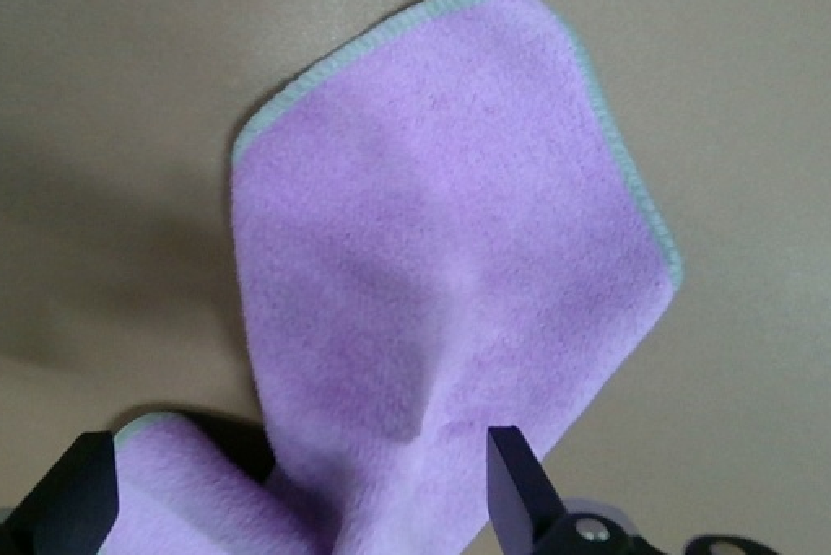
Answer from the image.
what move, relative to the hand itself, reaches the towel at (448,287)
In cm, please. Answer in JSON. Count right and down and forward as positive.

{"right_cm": 4.1, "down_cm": -3.3, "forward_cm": 2.6}

